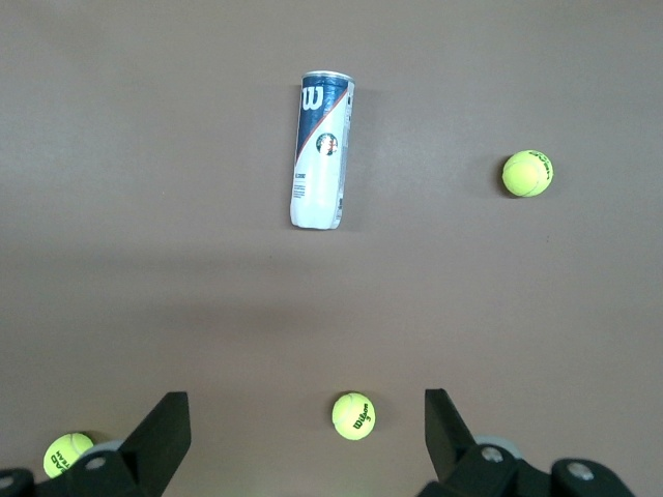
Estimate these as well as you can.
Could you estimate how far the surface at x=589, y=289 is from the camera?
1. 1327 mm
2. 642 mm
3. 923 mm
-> 2
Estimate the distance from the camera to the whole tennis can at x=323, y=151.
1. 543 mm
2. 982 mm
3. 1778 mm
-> 1
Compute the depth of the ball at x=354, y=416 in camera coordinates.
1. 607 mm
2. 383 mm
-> 1
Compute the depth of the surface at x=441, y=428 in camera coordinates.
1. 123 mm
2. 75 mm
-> 1
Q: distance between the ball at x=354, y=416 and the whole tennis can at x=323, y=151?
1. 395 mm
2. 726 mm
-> 1
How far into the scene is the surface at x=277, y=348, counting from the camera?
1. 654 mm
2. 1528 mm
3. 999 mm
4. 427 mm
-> 1
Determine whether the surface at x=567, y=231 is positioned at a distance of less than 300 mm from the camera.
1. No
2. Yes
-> 1
